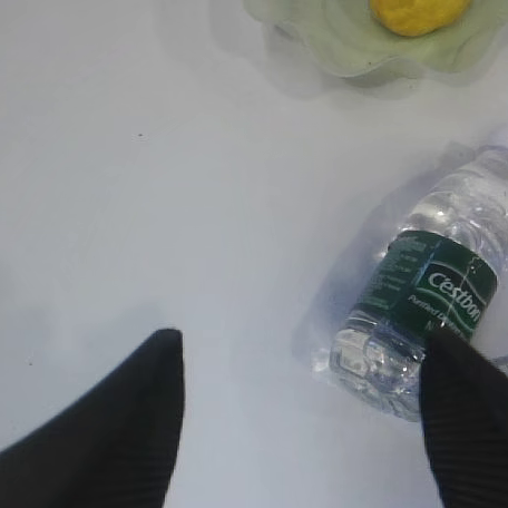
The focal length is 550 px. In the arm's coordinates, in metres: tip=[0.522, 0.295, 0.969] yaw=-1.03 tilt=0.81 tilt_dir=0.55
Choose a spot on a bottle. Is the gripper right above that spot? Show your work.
Bottle: at (433, 279)
Spot straight below the gripper: (298, 437)
Offset right in the picture ≈ 0.067 m
Offset up in the picture ≈ 0.071 m
Picture right, in the arm's axes = (cos(yaw), sin(yaw)) = (cos(-1.03), sin(-1.03)) = (0.515, -0.857)
Picture up, in the arm's axes = (-sin(yaw), cos(yaw)) = (0.857, 0.515)
Move = offset right · picture right + offset up · picture up = 0.067 · (0.515, -0.857) + 0.071 · (0.857, 0.515) = (0.095, -0.021) m
New position = tip + move = (0.522, 0.295) + (0.095, -0.021) = (0.617, 0.274) m
Distance to move = √(0.095² + (-0.021)²) = 0.097 m
Lined up (within 0.02 m)? 0.097 ≥ 0.02, so no
